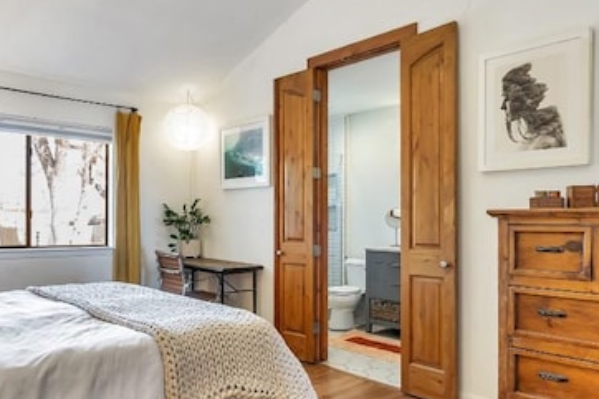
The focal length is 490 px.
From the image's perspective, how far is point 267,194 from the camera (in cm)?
444

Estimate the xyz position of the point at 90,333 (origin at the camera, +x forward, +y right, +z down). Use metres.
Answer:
(2.08, -0.92, 0.59)

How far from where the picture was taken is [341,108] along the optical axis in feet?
19.3

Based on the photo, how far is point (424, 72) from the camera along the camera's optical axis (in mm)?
3314

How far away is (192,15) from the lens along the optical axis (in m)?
3.97

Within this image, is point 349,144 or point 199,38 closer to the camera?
point 199,38

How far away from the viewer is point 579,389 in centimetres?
212

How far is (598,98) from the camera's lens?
2.61 m

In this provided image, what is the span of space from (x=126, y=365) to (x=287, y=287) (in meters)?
2.34

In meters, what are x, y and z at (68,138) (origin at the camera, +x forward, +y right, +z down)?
(4.52, -2.17, -0.57)

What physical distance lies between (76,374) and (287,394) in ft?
3.25

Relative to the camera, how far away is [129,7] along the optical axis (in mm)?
3709

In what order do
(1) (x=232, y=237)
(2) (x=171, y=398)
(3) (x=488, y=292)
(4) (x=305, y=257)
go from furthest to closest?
(1) (x=232, y=237) → (4) (x=305, y=257) → (3) (x=488, y=292) → (2) (x=171, y=398)

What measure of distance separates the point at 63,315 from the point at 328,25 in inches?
114

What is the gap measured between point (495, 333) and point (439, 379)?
480 millimetres

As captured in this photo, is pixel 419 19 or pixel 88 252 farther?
pixel 88 252

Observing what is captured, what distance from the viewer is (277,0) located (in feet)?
13.3

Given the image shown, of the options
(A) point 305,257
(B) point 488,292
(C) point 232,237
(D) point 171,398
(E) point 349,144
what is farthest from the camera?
(E) point 349,144

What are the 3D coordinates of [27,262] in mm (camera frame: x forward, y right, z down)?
(4154, -2399, 558)

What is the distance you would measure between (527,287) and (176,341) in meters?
1.61

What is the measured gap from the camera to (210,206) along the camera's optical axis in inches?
199

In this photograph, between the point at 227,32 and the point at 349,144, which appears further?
the point at 349,144

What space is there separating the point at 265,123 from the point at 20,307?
253 centimetres
